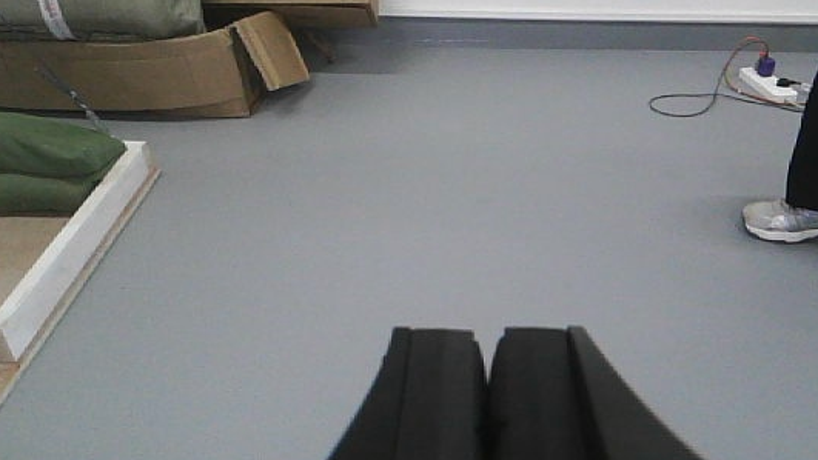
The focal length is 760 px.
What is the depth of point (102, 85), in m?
2.07
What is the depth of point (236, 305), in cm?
148.7
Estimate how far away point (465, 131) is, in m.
2.13
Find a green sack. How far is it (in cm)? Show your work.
Pixel: (51, 163)
Edges: (60, 122), (60, 213)
Span in pixels = 213 - 122 = 91 px
Actual span ~ 20.3 cm
Distance = focal length * actual span / span in pixels = 760 * 20.3 / 91 = 169.5 cm
